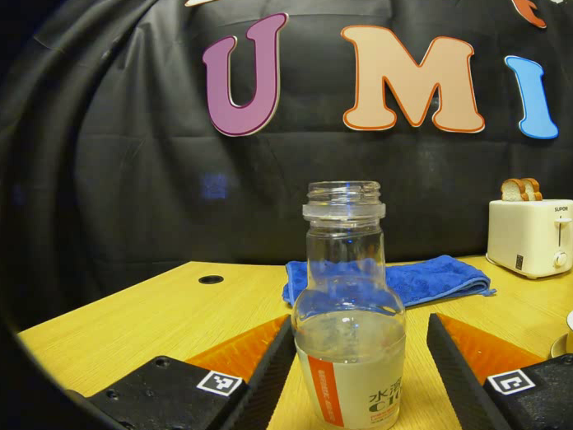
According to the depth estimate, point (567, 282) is nine inches from the camera.
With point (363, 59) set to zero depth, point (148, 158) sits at six inches.
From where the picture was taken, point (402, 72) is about nineteen inches away.
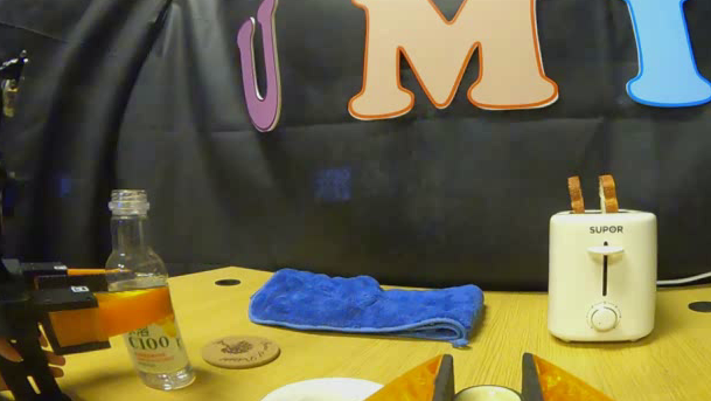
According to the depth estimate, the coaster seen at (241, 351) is sixteen inches from the camera.
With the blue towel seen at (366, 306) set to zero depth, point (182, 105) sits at sixteen inches.
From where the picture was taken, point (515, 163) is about twenty-three inches away.
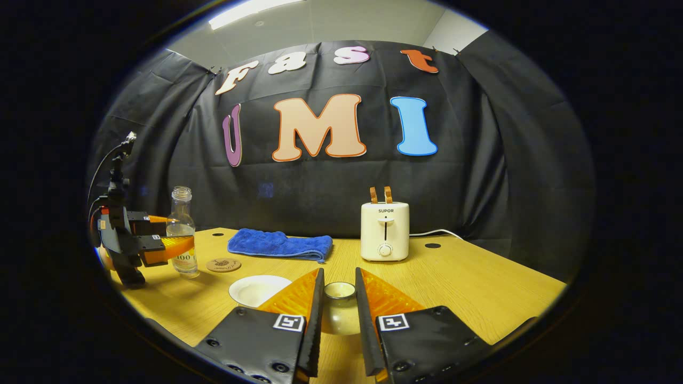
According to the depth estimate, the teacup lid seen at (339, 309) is four inches from the camera.
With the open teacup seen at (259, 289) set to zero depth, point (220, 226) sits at twenty-two inches.
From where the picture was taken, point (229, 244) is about eighteen inches away.
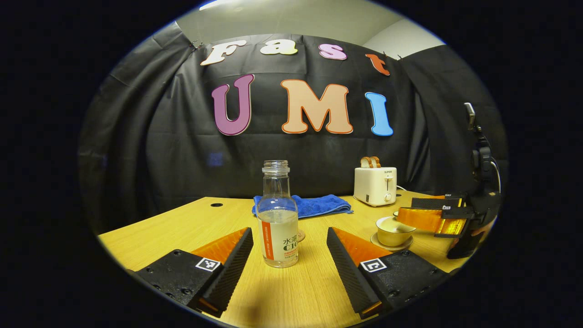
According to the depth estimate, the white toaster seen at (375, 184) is eighteen inches from the camera.
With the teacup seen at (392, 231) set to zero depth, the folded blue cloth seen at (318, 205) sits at eleven inches.
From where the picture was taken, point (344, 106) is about twenty-five inches away.
